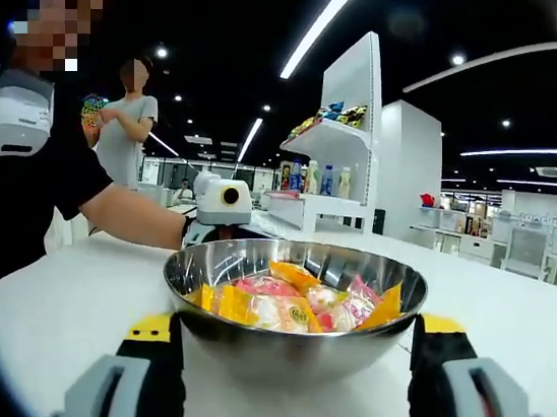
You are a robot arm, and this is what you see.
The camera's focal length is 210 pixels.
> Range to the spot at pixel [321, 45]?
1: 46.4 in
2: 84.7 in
2
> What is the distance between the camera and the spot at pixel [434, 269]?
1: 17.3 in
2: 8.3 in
1
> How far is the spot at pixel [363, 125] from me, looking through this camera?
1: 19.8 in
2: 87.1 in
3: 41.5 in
3
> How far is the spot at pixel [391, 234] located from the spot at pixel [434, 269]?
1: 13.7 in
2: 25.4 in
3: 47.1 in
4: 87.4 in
4
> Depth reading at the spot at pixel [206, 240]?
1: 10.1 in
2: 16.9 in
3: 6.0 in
1
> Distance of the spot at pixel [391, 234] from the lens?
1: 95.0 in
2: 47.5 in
1
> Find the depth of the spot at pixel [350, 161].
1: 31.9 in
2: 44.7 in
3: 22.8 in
2
